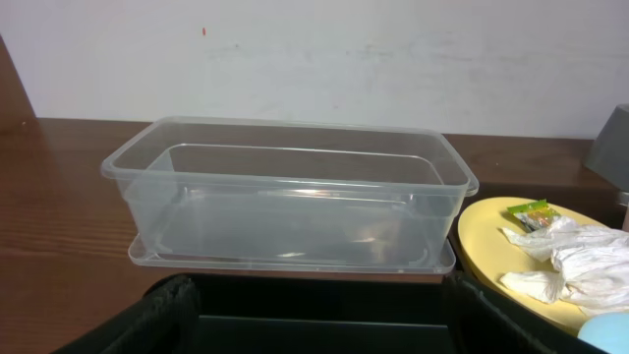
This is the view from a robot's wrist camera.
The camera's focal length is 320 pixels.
### Would the yellow plate at pixel x=496, y=259 appear on the left or right if this photo were shown unmirrored? Return JSON.
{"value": "right"}

### Compared with panning left, does panning the camera right carry less or more chance of the light blue bowl at pixel x=603, y=332 blocking the middle of the view? Return JSON.
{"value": "more"}

### Is the light blue bowl at pixel x=603, y=332's pixel x-coordinate less than half the image width? Return JSON.
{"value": "no"}

